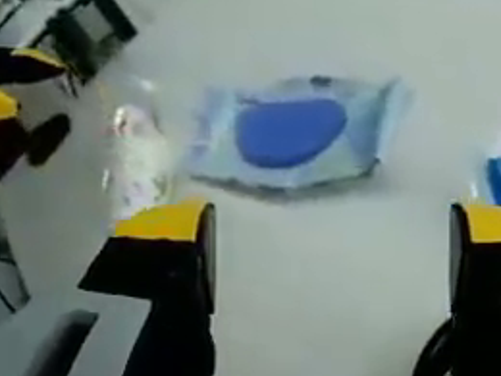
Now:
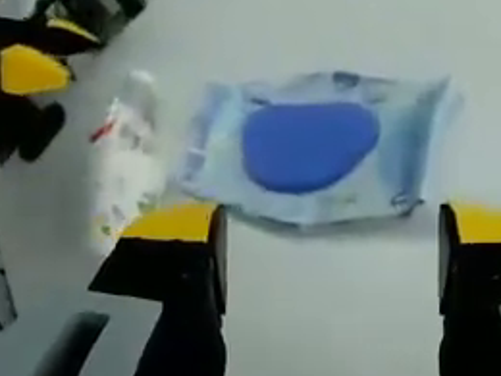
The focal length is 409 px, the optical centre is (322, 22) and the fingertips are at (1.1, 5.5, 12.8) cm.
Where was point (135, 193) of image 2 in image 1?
[151, 173]
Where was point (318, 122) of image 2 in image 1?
[300, 114]
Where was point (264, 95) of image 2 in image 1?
[254, 96]
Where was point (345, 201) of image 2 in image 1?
[322, 168]
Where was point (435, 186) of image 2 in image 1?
[389, 152]
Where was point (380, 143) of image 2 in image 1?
[348, 126]
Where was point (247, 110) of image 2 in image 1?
[239, 109]
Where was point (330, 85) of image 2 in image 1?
[308, 86]
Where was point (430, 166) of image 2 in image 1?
[386, 139]
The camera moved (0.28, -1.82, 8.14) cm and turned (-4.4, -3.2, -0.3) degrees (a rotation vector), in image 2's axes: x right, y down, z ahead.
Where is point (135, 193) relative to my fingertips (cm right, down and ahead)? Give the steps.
Same point in image 1: (151, 173)
Lens distortion: too large to triangulate
Estimated depth: about 24.9 cm
Right of the camera: about -13.2 cm
Down from the camera: about 12.1 cm
From the fingertips = (right, down, depth) - fingertips = (-13.2, 12.1, 24.9) - (1.1, 5.5, 12.8) = (-14.3, 6.6, 12.1) cm
Would closing now pinch that exact spot? no
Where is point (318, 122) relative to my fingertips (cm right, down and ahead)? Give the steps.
Same point in image 1: (300, 114)
Lens distortion: small
With the camera's turn undone = (300, 114) rotated by (4.4, 3.2, 0.3) degrees = (323, 81)
Shift in y = 81 - 122 = -41 px
Pixels from centre = 81 - 22 = 59 px
Depth = (focal length * move down - pixels from centre * move ahead) / shift = (409 * (-1.82) - 59 * 8.14) / (-41) = (-744.38 - 480.26) / (-41) = -1224.64 / (-41) = 29.9 cm
Right of the camera = (x - centre x) * depth / focal length = (318 - 322) * 29.9 / 409 = -0.3 cm
Down from the camera = (y - centre y) * depth / focal length = (122 - 22) * 29.9 / 409 = 7.3 cm
From the fingertips = (right, down, depth) - fingertips = (-0.3, 7.3, 29.9) - (1.1, 5.5, 12.8) = (-1.4, 1.8, 17.1) cm
Would closing now pinch that exact spot? no
